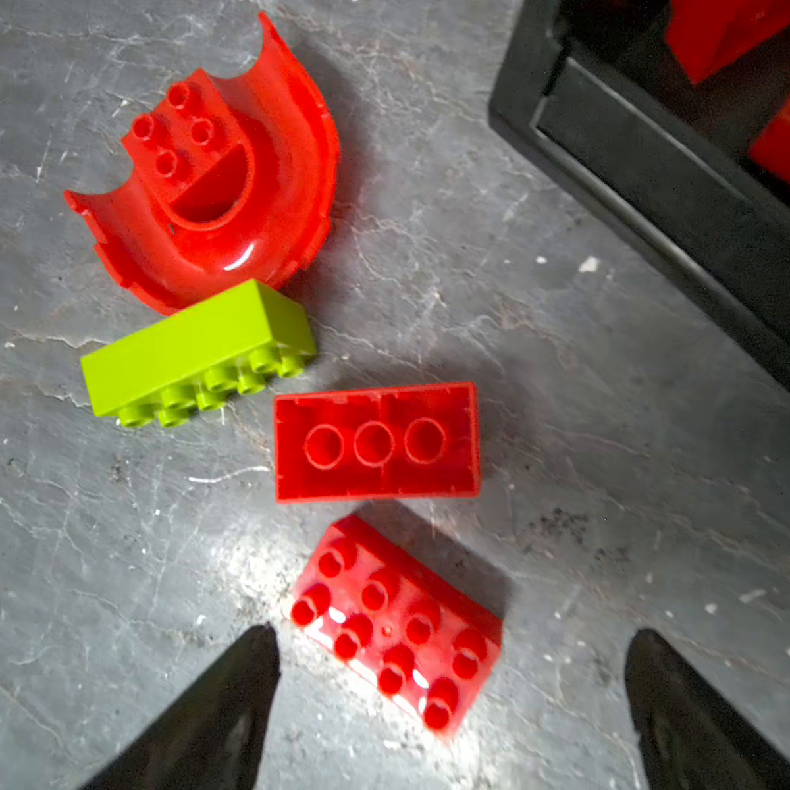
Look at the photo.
Q: Does the green brick at (211, 352) lie closer than 60 mm to the tips of the claw? Write 1 for yes and 0 for no.
A: 0
